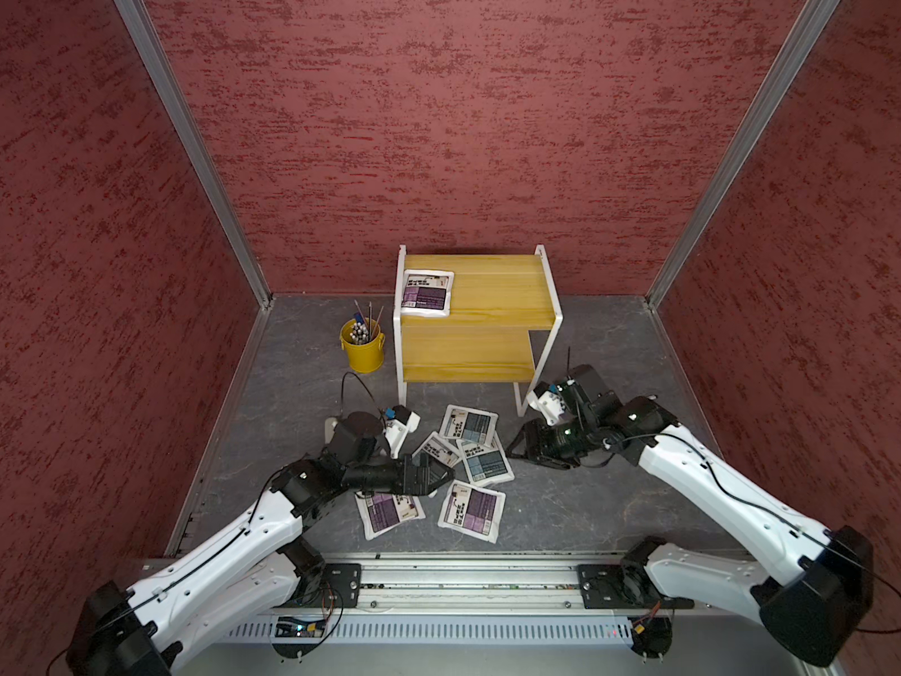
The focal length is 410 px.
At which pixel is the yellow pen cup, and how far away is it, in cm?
(367, 357), 102.7 cm
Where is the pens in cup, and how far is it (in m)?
(361, 333), 0.925 m
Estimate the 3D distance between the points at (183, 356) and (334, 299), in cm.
44.4
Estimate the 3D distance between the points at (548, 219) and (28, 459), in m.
1.088
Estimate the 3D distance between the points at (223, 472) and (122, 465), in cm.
21.2
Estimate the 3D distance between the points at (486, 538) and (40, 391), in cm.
76.7
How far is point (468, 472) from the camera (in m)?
0.887
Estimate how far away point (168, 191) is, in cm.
83.4
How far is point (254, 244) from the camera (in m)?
1.123
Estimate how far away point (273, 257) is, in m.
1.164
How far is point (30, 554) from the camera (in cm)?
55.9
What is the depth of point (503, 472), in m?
0.887
